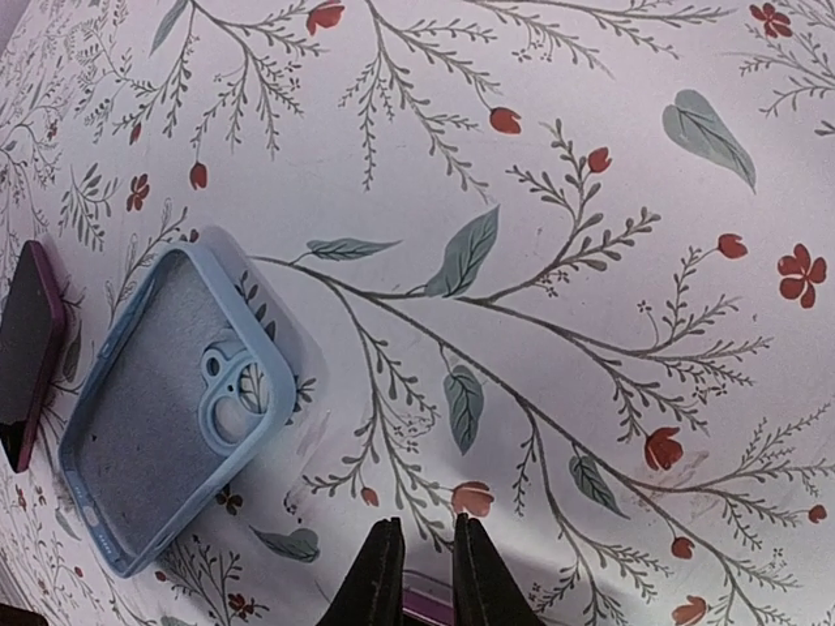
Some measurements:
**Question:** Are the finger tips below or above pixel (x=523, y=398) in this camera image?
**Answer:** In the camera image, the finger tips are below pixel (x=523, y=398).

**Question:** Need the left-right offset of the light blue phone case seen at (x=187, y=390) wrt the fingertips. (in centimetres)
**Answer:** About 8.3 centimetres left, I think.

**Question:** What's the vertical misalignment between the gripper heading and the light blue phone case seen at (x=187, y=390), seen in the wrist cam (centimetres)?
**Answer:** I'd say 0.2 centimetres up.

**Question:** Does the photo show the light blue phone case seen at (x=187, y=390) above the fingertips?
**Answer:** Yes.

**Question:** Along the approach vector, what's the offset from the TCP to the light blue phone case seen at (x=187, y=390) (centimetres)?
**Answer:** It's 5.3 centimetres.

